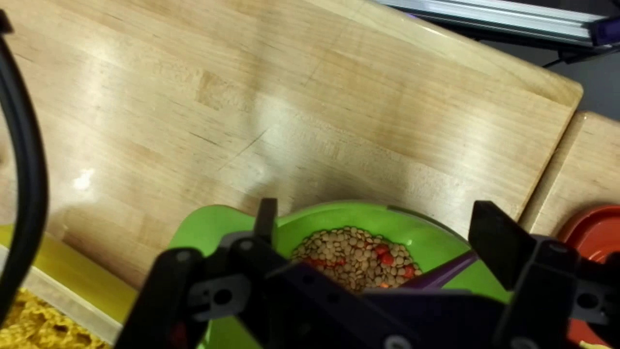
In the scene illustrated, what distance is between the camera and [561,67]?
0.457 meters

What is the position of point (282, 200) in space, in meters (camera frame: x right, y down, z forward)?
(-0.024, 0.021, 0.291)

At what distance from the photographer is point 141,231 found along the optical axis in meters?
0.306

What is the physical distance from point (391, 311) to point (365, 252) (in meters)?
0.184

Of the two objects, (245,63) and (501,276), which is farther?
(245,63)

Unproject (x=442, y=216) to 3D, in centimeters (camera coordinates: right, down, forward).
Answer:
(10.4, 3.3, 28.0)

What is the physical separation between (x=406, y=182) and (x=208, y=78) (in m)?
0.181

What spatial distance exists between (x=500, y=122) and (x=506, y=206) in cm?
6.4

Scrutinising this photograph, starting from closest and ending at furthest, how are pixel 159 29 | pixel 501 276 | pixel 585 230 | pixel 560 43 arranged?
1. pixel 501 276
2. pixel 585 230
3. pixel 159 29
4. pixel 560 43

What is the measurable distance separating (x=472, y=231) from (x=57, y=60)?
34.7 cm

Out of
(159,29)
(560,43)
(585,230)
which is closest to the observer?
(585,230)

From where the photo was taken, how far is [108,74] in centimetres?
30.1

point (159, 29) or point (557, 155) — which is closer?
point (557, 155)

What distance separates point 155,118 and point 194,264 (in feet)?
0.751

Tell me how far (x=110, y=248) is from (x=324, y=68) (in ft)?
0.788

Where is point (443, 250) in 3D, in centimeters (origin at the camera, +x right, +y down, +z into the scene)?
(9.4, 5.4, 25.2)

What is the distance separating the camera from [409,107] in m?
0.277

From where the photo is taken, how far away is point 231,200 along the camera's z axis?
29.5 cm

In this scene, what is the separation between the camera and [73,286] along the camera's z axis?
259 millimetres

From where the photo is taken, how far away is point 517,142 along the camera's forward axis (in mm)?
271

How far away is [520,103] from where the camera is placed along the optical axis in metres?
0.269

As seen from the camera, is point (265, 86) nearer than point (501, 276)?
No

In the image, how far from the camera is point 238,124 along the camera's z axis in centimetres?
29.0
